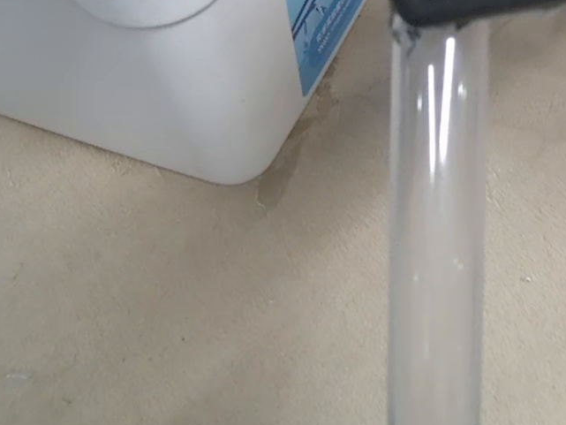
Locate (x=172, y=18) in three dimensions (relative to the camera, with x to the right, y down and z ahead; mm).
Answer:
(-31, -55, 187)

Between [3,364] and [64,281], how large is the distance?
3.4 cm

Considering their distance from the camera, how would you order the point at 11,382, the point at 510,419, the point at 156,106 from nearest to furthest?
the point at 510,419, the point at 156,106, the point at 11,382

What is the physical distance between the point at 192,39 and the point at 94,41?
35 mm

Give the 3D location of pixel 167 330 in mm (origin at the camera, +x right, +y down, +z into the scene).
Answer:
(-41, 42, 259)

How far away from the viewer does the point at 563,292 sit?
22.4 centimetres

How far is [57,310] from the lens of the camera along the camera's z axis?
0.904ft

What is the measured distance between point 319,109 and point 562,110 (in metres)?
0.121

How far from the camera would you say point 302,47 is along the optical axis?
260 millimetres

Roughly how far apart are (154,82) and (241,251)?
8.0cm

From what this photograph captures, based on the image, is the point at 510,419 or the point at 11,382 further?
the point at 11,382

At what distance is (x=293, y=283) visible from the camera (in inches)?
10.06

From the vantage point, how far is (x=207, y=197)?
286 mm

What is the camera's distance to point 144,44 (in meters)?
0.200

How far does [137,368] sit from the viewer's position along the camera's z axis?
0.834ft

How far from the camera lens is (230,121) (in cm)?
23.9

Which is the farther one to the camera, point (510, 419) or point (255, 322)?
point (255, 322)
